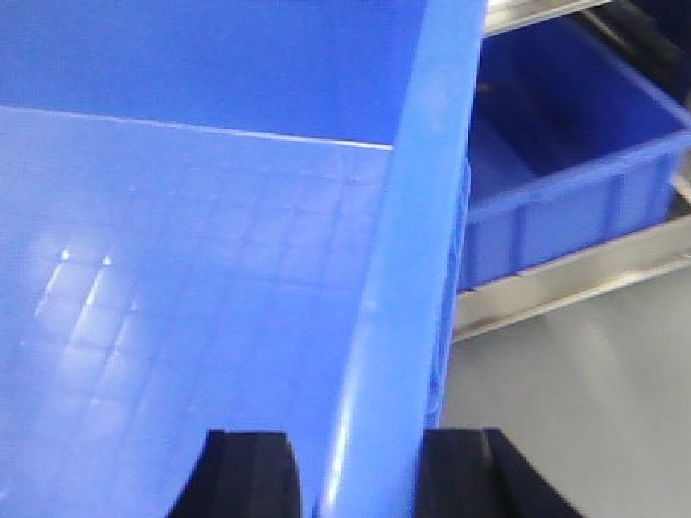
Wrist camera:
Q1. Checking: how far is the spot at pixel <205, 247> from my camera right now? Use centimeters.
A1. 32.8 centimeters

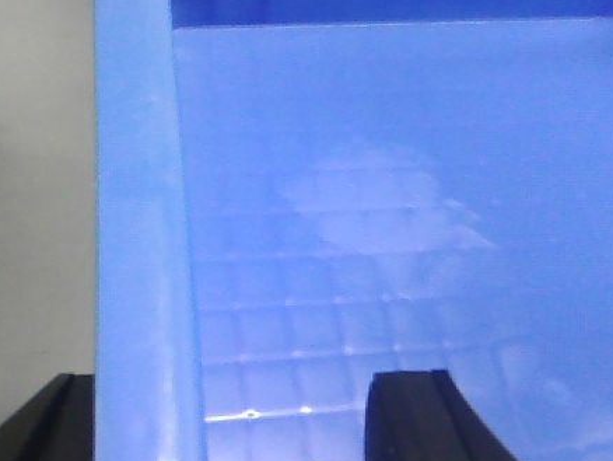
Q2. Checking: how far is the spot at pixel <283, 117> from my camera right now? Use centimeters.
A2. 32.2 centimeters

